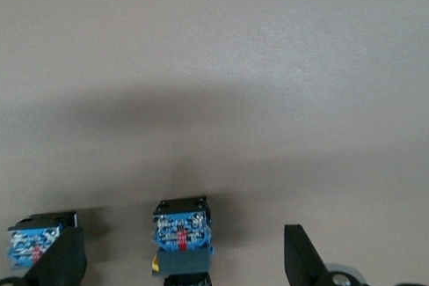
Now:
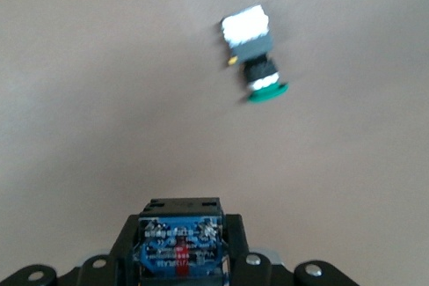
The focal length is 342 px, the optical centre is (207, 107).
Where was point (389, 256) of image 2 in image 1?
out of view
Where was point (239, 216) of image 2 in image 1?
on the gripper
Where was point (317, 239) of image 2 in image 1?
out of view
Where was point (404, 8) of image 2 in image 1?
[257, 269]
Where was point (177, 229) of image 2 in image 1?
moved
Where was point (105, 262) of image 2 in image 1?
on the gripper
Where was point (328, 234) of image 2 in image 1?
out of view
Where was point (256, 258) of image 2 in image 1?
on the gripper
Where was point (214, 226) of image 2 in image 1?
moved
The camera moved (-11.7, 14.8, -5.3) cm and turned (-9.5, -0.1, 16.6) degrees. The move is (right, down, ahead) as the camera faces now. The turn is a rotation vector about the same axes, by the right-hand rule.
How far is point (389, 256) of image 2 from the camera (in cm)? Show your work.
In image 1: out of view, so can't triangulate
Depth by eye ≈ 36.4 cm
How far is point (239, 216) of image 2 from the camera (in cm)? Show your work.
In image 1: it moves with the camera, so can't triangulate
Depth by eye ≈ 15.4 cm
